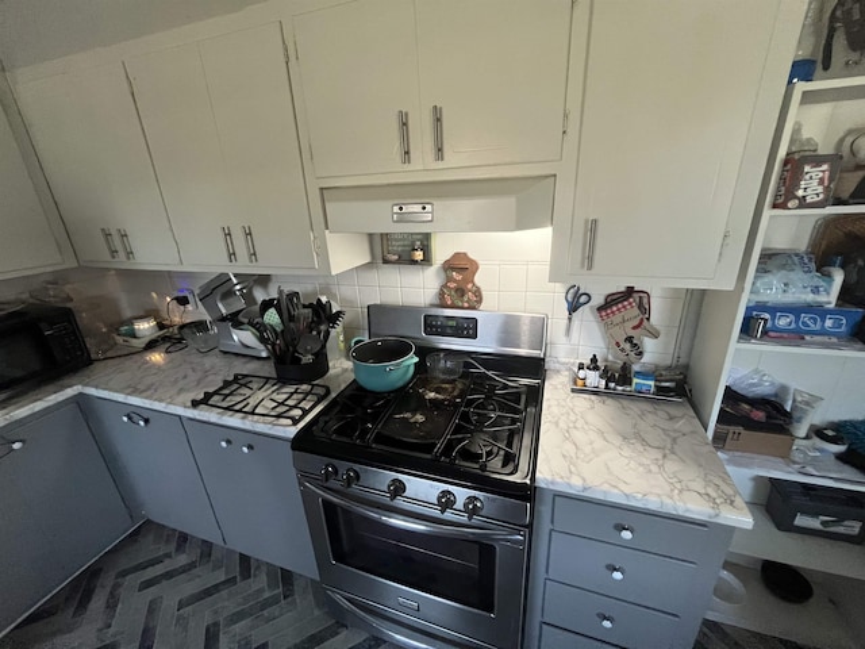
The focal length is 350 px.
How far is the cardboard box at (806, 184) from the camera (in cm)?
86.2
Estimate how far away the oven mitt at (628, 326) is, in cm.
130.7
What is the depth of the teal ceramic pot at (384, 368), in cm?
130.4
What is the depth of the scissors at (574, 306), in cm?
133.8
